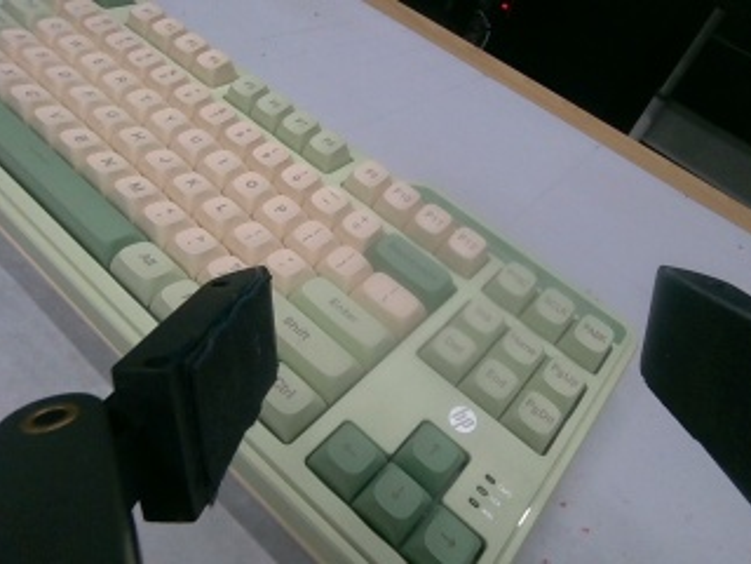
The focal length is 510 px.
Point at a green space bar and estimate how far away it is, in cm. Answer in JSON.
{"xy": [34, 165], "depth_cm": 19.7}
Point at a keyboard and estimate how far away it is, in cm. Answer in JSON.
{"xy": [141, 160], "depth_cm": 21.5}
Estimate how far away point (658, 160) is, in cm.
47.4
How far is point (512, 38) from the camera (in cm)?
181.7
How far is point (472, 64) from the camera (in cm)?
50.3
